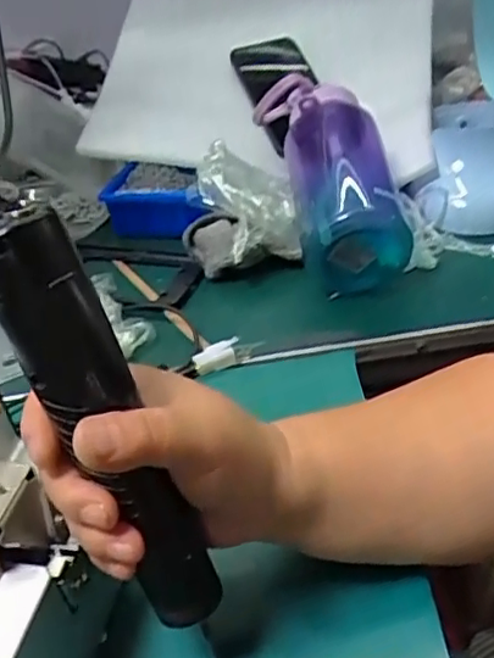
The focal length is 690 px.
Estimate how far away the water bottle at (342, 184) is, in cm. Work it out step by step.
Opposite edges: (296, 73), (375, 288)
Real span ≈ 19.8 cm
Apparent span = √((375 - 296)² + (288 - 73)²) = 229 px
Distance = focal length × real span / apparent span = 690 × 19.8 / 229 = 59.7 cm
